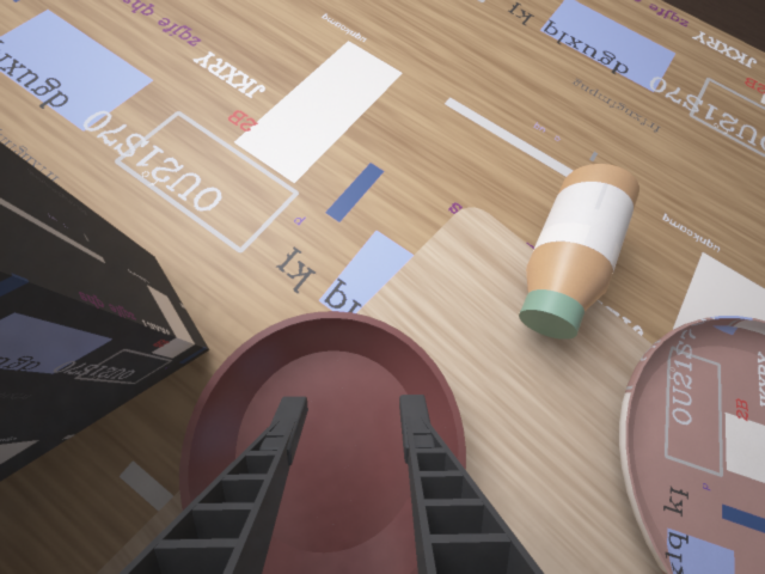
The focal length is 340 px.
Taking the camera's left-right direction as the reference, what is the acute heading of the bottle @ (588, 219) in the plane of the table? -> 61 degrees.
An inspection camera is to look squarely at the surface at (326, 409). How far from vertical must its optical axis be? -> 0 degrees.
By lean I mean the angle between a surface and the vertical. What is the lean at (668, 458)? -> 90 degrees.
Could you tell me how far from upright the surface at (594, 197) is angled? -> 66 degrees.
